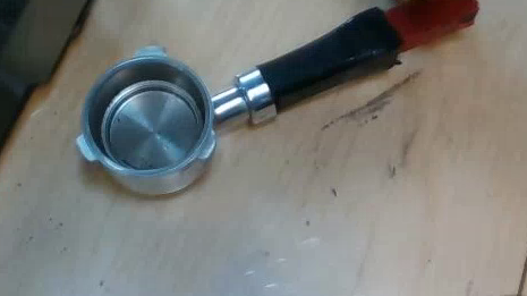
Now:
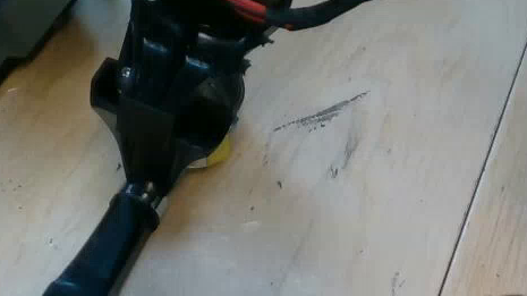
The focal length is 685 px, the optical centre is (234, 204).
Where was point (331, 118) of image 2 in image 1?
[383, 107]
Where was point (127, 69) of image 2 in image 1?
moved
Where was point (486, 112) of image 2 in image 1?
out of view
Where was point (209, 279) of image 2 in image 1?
out of view
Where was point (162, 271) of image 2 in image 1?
out of view
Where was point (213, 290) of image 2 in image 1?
out of view
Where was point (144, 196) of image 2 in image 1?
moved
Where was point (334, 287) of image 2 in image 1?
out of view
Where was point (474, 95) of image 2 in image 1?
out of view
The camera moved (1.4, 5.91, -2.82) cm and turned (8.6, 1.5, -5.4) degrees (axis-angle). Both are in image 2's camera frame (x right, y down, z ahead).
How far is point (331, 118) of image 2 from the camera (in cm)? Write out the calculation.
In image 1: (383, 107)
Lens distortion: small
Without the rotation = (383, 107) rotated by (-8.6, -1.5, 5.4) degrees = (367, 224)
Disparity in y = 224 - 118 = 106 px
Pixels from centre = 224 - 204 = 20 px
Depth = (focal length × move down - pixels from centre × move ahead) / disparity = (685 × 5.91 - 20 × (-2.82)) / 106 = (4048.35 - (-56.4)) / 106 = 4104.75 / 106 = 38.7 cm
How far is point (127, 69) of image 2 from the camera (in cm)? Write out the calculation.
In image 1: it moved, so can't triangulate
Depth ≈ 26.6 cm
